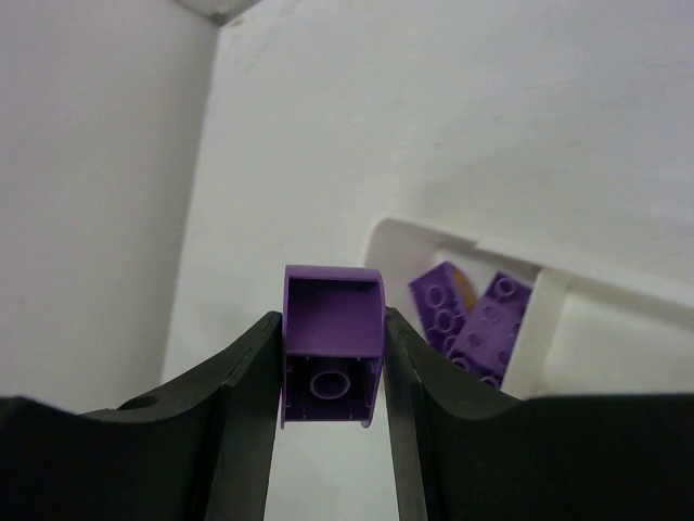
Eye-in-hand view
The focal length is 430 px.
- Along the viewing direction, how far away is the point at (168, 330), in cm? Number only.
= 61.8
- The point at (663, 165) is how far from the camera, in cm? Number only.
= 19.7
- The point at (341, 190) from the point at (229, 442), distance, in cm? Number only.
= 30.4
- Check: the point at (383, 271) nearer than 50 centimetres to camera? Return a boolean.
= True
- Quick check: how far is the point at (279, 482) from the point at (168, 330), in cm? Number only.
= 32.6
